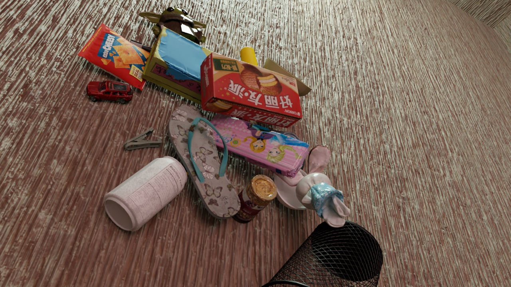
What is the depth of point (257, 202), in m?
0.69
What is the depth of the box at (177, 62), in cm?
86.6
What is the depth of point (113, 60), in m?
0.80
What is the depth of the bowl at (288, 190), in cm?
82.5
